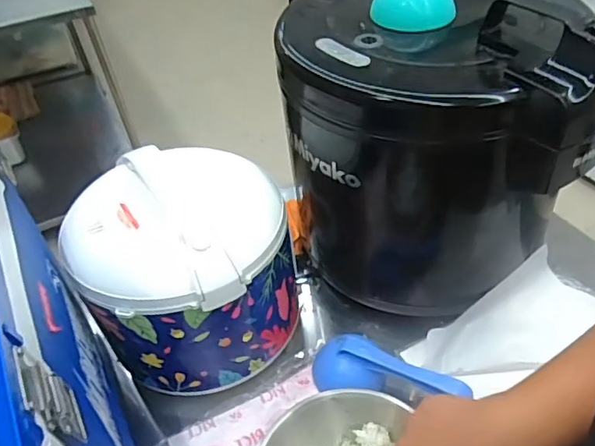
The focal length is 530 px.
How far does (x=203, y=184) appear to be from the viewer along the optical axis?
2.126 ft

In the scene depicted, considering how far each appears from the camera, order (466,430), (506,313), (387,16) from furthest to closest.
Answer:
(506,313), (387,16), (466,430)

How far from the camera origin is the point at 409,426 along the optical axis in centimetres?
41.7

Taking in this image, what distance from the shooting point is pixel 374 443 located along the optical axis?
56.2cm

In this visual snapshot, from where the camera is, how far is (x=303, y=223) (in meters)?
0.850

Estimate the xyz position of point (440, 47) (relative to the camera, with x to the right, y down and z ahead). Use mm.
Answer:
(168, -204, 613)

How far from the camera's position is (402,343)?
0.727 m

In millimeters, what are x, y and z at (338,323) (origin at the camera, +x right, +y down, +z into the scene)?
(61, 145, 758)

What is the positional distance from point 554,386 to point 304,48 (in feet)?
1.356

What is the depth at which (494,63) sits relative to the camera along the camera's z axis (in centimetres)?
53.0

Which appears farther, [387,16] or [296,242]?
[296,242]

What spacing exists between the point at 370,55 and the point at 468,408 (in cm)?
35.9

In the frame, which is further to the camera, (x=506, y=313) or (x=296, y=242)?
(x=296, y=242)

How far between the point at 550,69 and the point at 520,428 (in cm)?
31.8

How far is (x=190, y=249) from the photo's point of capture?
0.536m

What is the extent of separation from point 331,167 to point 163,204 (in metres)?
0.192

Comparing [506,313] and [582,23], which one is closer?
[582,23]

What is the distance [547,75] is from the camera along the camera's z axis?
478 millimetres

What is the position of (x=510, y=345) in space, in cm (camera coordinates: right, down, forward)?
(28.1, 16.0, 66.8)

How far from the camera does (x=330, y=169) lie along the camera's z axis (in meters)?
0.607

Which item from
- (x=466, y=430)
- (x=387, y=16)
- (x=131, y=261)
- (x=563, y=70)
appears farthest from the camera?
(x=387, y=16)

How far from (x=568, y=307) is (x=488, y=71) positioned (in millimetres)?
355

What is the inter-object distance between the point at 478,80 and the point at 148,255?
373 millimetres
